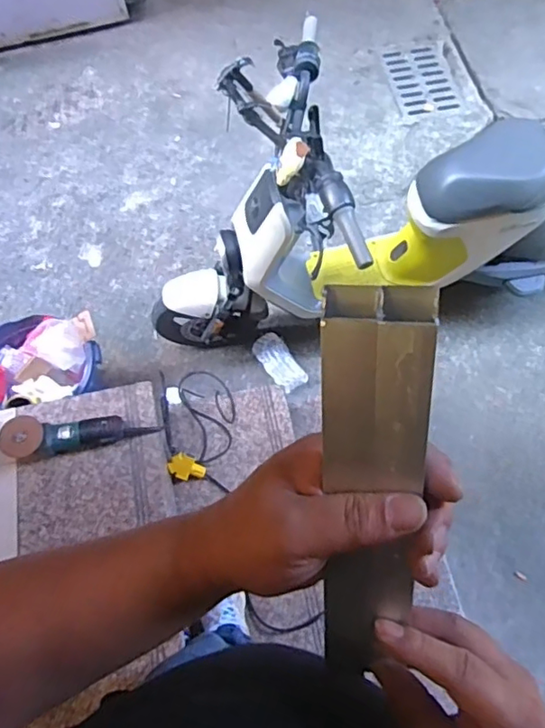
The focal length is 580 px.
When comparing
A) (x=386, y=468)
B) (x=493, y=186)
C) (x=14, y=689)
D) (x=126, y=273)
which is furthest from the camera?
(x=126, y=273)

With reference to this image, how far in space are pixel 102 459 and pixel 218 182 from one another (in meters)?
1.533

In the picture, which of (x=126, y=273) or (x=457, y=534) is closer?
(x=457, y=534)

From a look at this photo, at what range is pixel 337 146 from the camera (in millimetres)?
2678

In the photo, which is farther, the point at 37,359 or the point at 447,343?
the point at 447,343

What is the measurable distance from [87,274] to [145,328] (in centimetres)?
37.7

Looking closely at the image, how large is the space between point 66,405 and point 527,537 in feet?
4.853

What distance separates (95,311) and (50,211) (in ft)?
2.044

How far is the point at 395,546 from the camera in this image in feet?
0.991

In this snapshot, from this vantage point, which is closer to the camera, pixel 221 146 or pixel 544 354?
pixel 544 354

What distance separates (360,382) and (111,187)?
2669 mm

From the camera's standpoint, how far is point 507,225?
165.8 cm

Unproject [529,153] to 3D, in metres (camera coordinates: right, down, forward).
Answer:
(0.684, -0.561, 1.544)

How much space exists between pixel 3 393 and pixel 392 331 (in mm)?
1812

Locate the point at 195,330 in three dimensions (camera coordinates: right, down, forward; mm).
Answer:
(-270, -119, 2031)

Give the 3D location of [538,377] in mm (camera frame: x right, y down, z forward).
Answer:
(957, 47, 2088)

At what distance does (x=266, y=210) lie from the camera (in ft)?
4.753

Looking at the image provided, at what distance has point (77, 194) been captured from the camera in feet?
8.773

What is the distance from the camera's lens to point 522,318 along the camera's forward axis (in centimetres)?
222.3

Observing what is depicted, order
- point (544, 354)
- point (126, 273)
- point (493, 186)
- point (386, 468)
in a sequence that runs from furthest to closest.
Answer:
point (126, 273), point (544, 354), point (493, 186), point (386, 468)

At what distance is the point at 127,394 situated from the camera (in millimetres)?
1549

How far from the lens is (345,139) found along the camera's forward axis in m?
2.705

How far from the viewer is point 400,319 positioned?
25.1 cm
